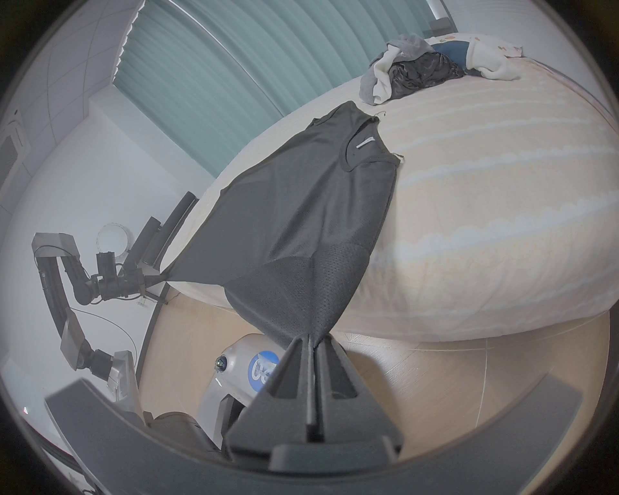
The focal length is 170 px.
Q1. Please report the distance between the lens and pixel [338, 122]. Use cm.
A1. 33.6

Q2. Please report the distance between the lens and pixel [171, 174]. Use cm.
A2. 186.3

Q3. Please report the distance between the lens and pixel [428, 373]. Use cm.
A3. 31.5

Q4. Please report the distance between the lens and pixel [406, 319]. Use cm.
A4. 15.8

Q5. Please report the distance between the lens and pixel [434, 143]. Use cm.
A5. 15.7

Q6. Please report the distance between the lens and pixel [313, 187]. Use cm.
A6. 22.3

